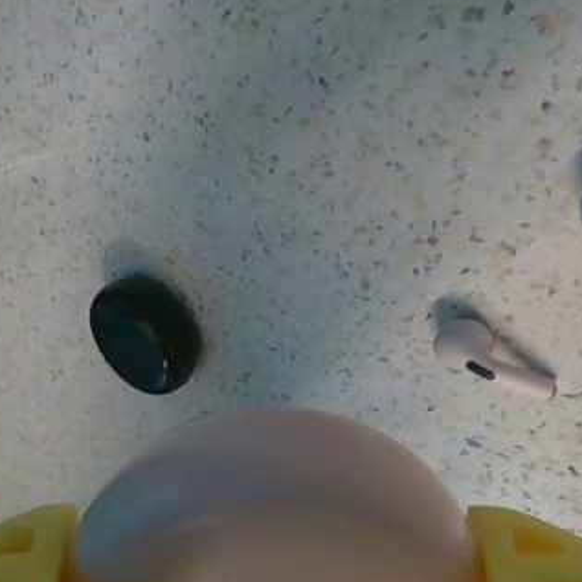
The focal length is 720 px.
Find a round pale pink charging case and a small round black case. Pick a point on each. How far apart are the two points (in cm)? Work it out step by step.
Round pale pink charging case: pixel (276, 526), depth ≈ 6.9 cm
Small round black case: pixel (144, 336), depth ≈ 26.9 cm
Difference across the image ≈ 4.7 cm
Depth difference = 26.9 - 6.9 = 20.0 cm
Total distance = √(difference across the image² + depth difference²) = √(4.7² + 20.0²) = 20.5 cm
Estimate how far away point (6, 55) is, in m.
0.269
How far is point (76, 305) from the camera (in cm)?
33.0
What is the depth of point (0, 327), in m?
0.396
